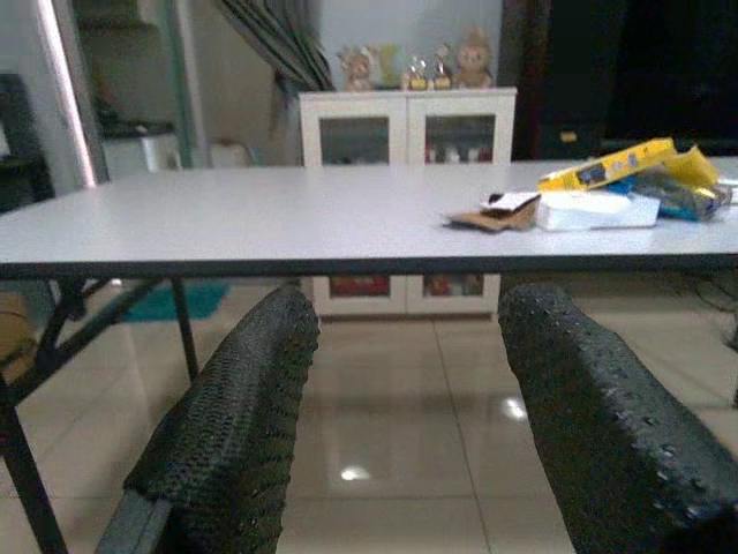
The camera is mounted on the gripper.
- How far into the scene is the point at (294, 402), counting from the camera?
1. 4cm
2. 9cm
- 2
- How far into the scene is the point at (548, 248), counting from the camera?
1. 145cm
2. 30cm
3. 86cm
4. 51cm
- 4
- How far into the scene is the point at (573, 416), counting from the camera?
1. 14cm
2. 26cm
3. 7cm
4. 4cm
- 3
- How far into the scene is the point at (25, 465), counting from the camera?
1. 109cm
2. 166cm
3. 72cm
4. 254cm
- 3
